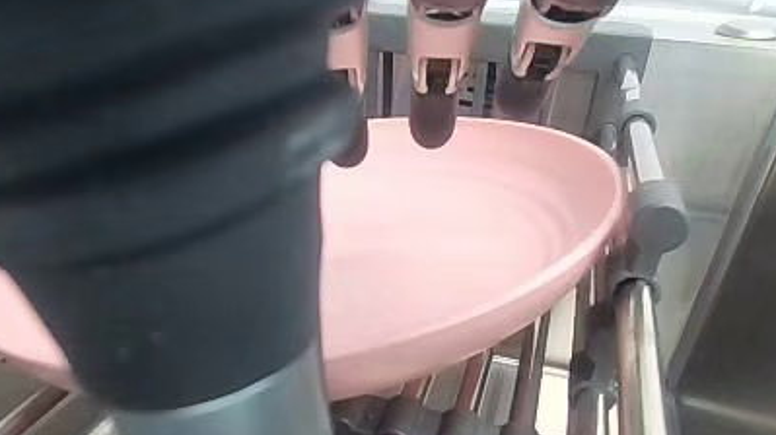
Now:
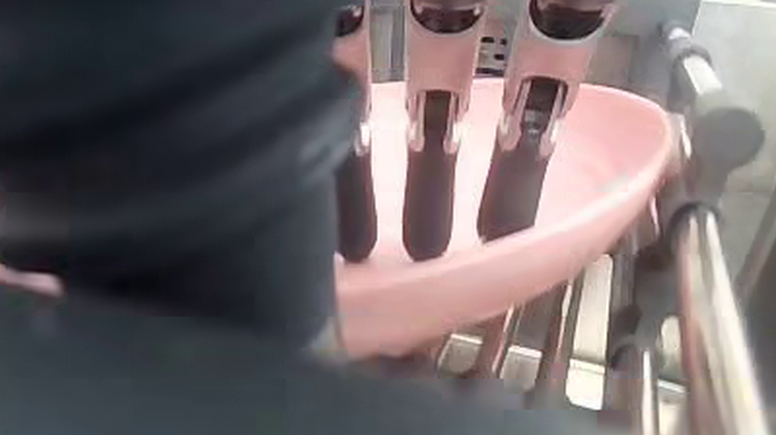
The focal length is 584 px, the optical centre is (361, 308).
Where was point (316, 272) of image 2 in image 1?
on the gripper
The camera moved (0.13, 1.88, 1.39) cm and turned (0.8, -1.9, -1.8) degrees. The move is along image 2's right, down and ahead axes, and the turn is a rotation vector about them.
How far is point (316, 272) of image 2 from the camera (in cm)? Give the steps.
Match in image 1: it moves with the camera, so can't triangulate
Depth by eye ≈ 7.0 cm
